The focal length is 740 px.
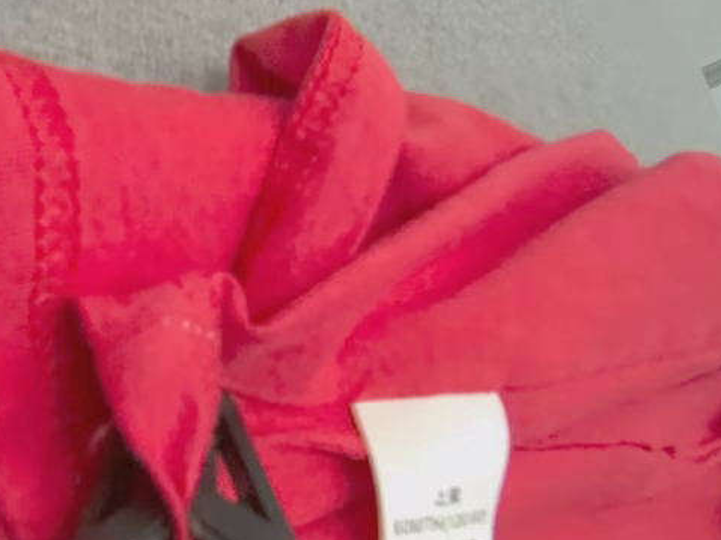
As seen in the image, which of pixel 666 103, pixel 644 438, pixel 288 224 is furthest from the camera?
pixel 666 103

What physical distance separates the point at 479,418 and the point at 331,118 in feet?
0.172

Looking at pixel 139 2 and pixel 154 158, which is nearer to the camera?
pixel 154 158

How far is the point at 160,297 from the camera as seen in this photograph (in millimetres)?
88

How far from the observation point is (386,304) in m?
0.118

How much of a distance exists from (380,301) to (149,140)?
4.4 cm

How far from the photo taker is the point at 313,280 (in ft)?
0.351

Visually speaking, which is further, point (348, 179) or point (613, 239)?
point (613, 239)

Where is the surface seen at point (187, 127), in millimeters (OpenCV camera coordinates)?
(-23, -19, 96)

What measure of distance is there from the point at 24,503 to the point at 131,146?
44mm

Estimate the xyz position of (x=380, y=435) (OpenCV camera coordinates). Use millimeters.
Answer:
(2, 24, 110)

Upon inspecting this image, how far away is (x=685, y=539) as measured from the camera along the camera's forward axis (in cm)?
22.3

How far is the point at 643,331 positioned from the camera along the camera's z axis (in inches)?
6.17

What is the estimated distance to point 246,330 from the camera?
0.096 metres

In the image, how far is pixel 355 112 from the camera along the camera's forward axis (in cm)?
11.0

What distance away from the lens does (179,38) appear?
12.9cm

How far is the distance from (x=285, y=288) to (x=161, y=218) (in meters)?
0.021
